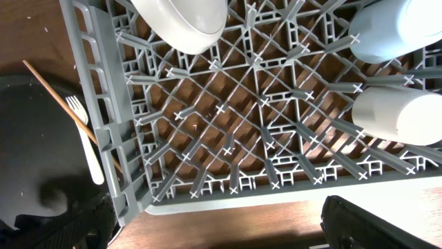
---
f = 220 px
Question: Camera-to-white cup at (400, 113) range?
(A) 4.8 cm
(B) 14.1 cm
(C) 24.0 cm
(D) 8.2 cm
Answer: C

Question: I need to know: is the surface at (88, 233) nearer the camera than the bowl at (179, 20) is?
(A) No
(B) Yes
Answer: B

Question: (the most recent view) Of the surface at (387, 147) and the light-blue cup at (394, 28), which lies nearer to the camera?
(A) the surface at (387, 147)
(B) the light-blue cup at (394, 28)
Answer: B

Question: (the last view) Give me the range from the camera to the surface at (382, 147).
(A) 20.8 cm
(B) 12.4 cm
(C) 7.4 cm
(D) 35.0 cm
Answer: D

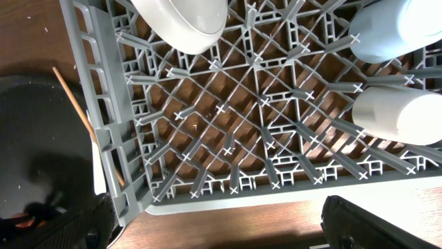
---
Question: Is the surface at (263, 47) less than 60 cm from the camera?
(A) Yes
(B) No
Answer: A

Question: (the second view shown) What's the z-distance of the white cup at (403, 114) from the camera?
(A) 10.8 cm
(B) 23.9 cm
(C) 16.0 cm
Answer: B

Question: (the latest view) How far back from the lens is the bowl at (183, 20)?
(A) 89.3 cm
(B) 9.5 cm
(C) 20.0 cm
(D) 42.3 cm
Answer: C

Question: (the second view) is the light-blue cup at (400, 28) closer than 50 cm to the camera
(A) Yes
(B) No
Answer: A

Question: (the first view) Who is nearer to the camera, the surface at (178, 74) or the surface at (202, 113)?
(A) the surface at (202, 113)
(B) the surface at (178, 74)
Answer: B

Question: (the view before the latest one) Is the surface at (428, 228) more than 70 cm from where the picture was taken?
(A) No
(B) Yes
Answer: A

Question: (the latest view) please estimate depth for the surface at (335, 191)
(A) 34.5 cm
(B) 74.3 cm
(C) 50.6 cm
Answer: A

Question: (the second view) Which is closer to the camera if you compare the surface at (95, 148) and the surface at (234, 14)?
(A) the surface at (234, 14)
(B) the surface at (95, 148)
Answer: A

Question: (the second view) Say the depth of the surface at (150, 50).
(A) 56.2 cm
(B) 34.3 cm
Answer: B

